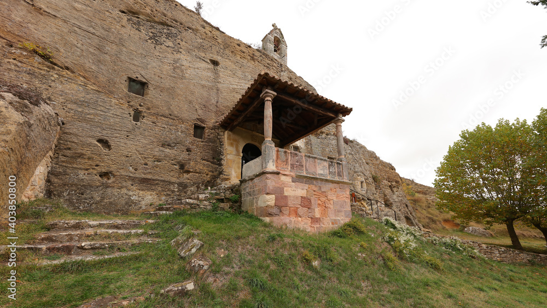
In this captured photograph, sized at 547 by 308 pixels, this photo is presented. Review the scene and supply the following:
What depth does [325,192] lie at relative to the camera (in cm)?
800

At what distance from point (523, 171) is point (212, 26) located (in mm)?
17219

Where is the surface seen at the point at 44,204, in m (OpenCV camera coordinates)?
(-6.14, 1.35, 6.45)

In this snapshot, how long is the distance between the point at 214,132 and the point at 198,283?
800cm

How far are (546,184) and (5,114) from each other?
1871 centimetres

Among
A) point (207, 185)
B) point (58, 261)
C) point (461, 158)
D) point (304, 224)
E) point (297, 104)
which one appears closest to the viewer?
point (58, 261)

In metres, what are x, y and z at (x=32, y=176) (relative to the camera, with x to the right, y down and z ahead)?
(-6.36, 0.59, 6.36)

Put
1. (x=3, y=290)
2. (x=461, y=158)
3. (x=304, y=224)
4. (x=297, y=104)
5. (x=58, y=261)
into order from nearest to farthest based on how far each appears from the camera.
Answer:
(x=3, y=290), (x=58, y=261), (x=304, y=224), (x=297, y=104), (x=461, y=158)

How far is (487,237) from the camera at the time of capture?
18203 millimetres

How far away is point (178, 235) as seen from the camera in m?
5.26

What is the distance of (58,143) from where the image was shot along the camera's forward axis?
746 cm

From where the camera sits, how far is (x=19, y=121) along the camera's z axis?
17.1ft

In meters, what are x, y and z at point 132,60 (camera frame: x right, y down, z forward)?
(-5.70, -3.76, 9.74)

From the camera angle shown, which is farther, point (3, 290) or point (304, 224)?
point (304, 224)

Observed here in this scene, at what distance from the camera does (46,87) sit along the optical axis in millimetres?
7594

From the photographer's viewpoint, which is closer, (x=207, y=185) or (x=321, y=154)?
(x=207, y=185)

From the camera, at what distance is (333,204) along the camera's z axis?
26.4ft

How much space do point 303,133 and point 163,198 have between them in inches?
252

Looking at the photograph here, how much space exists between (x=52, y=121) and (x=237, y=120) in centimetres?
576

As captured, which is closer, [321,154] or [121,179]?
[121,179]

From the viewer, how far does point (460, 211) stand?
42.7 feet

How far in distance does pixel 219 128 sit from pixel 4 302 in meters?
8.83

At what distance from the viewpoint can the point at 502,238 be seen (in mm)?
18016
